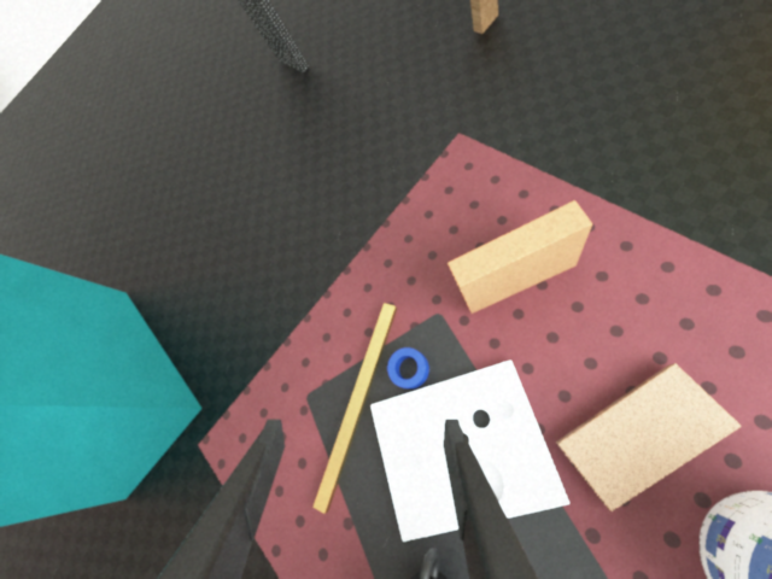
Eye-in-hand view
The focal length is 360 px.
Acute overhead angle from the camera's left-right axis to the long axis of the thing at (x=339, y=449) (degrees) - 70°
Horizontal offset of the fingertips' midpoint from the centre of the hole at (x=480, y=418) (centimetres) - 1.8 cm
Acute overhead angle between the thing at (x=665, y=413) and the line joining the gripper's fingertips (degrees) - 33°
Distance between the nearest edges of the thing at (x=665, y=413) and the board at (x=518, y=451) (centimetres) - 1.2 cm
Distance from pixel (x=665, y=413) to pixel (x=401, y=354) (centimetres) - 29.7 cm
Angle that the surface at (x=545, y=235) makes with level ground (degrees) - 0°
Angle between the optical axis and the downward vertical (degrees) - 27°
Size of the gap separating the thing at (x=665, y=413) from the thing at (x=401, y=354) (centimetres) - 16.9 cm
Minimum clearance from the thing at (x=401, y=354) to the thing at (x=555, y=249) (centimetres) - 8.9 cm
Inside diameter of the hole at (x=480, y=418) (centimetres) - 2.4 cm
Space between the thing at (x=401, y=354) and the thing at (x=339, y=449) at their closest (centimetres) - 2.1 cm
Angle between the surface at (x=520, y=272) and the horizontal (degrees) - 90°
